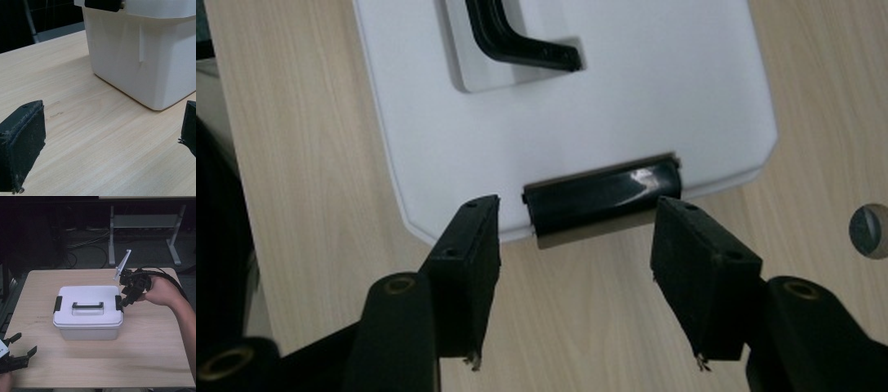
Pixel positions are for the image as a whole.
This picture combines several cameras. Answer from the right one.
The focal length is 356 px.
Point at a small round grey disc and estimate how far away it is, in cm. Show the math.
Position in the image: (869, 231)
Edge pixels: (868, 205), (868, 257)
Size in pixels = 257 - 205 = 52 px
Real size ≈ 4.7 cm
Depth = focal length * real size / size in pixels = 356 * 4.7 / 52 = 32.2 cm
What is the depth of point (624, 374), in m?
0.295
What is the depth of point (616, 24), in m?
0.160
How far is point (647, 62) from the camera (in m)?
0.160
